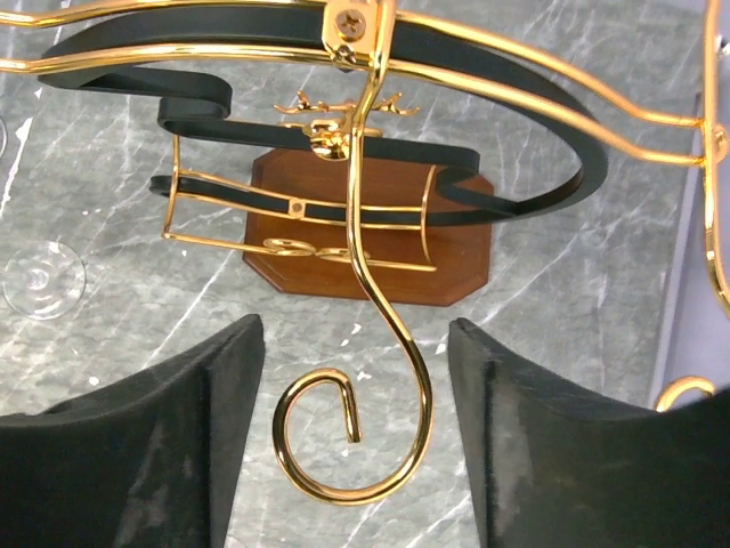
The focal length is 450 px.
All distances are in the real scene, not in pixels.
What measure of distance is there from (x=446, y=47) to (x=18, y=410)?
0.443 m

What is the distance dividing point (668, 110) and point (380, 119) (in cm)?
28.5

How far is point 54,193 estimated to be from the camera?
0.389 m

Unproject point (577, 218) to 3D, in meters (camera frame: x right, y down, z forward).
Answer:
(0.192, -0.049, 0.420)

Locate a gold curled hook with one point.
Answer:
(353, 425)

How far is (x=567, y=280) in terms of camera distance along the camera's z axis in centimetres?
41.4

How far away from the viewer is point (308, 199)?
37.3 centimetres

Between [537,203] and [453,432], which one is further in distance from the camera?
[453,432]

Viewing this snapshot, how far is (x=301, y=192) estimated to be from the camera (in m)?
0.395

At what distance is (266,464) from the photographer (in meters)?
0.382

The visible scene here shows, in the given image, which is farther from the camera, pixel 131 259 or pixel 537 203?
pixel 131 259

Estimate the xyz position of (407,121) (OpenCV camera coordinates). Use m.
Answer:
(0.032, -0.138, 0.416)

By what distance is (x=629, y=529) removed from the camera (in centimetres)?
5.4

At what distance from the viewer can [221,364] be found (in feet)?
0.350

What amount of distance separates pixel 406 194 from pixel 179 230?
0.203 meters

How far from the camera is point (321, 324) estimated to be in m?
0.395

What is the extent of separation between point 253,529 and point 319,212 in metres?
0.273

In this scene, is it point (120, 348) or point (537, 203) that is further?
point (120, 348)
